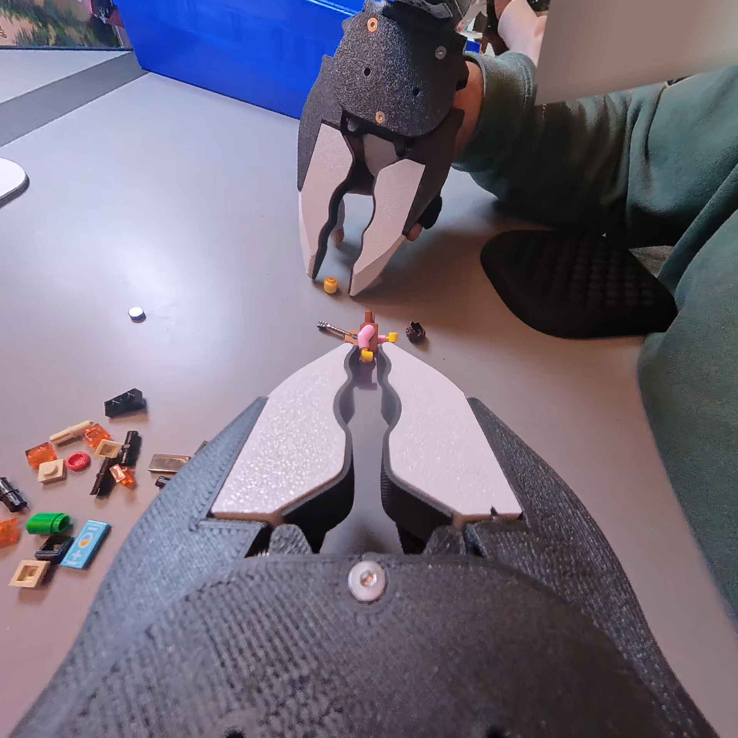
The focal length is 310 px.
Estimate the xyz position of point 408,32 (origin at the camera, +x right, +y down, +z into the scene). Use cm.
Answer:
(2.1, -18.3, 16.8)

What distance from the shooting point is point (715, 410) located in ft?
0.620

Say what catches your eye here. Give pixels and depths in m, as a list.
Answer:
- blue bin (239, 48): 0.338 m
- green sleeve (599, 152): 0.287 m
- grey table (200, 200): 0.261 m
- small headless toy figure torso (371, 335): 0.131 m

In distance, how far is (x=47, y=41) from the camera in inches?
13.78

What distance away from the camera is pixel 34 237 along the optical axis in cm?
20.4

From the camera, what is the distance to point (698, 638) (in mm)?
151

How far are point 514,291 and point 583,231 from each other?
16.2cm

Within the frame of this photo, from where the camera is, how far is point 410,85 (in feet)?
0.573

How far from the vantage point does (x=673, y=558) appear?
0.561 ft

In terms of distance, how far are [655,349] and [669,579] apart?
168 millimetres

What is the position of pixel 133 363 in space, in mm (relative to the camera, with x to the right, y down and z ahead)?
(-130, -3, 171)

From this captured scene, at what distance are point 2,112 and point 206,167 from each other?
0.175 m

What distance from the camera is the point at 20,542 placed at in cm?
12.1

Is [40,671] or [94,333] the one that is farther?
[94,333]

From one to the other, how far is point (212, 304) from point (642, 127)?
0.397 metres

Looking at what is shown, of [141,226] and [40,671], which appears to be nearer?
[40,671]

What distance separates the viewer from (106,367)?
167 mm

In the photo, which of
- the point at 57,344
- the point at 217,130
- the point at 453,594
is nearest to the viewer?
the point at 453,594
